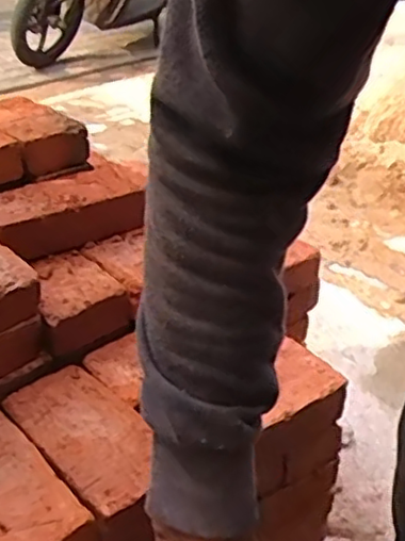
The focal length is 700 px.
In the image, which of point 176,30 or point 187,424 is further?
point 187,424

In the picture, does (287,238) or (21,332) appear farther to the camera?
(21,332)

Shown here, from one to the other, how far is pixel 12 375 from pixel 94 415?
3.54 inches

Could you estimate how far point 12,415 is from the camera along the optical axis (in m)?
0.555

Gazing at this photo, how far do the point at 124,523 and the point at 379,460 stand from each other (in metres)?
0.643

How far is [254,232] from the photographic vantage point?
0.351m

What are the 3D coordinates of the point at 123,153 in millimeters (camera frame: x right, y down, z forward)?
(-238, -349, 2070)

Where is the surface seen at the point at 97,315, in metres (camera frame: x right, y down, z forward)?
(-0.093, 0.040, 0.611)

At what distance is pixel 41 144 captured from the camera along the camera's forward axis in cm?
71.0

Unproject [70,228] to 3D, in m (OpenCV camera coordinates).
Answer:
(-0.127, -0.041, 0.665)

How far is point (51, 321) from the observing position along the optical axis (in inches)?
23.33

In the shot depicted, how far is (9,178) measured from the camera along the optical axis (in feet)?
2.313

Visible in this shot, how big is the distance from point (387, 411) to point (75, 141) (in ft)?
2.247

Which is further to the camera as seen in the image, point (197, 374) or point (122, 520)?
point (122, 520)

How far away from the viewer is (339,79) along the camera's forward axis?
31.2 cm

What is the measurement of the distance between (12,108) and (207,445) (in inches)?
21.58

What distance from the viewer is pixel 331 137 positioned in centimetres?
36.1

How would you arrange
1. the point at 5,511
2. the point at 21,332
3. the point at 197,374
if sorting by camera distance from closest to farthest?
the point at 197,374
the point at 5,511
the point at 21,332

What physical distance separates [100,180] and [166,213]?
0.398 metres

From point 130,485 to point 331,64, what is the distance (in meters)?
0.323

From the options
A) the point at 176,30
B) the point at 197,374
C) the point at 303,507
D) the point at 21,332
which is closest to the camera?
the point at 176,30

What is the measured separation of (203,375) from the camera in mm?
365

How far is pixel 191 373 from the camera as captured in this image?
367 mm
